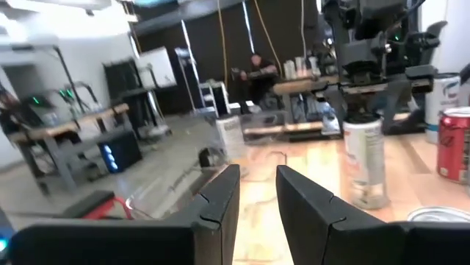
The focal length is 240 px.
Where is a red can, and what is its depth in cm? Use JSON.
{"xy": [454, 124], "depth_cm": 38.7}
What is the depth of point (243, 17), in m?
4.078
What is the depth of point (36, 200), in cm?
307.7
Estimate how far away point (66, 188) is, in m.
3.267
